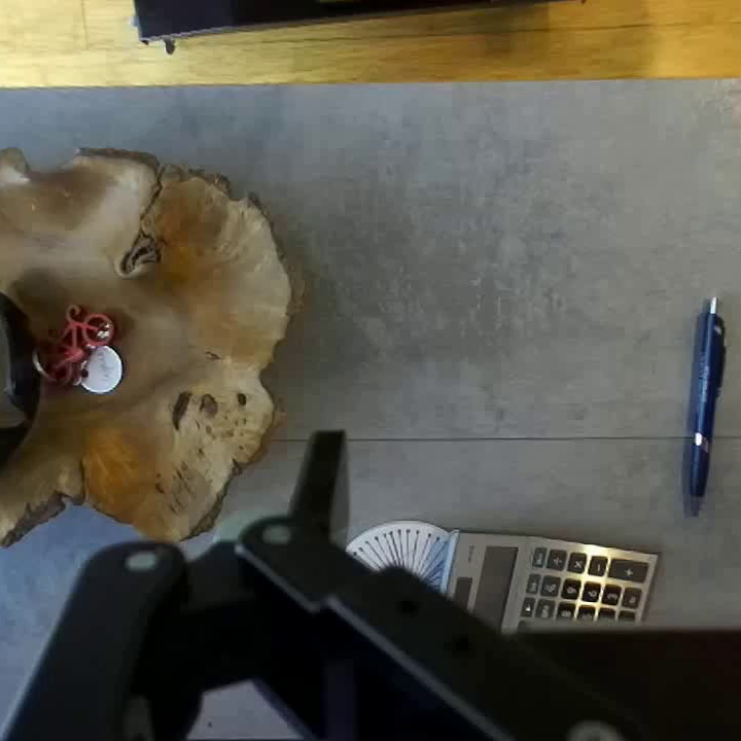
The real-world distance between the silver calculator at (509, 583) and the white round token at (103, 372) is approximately 291 millimetres.
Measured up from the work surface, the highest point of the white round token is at 24 millimetres.
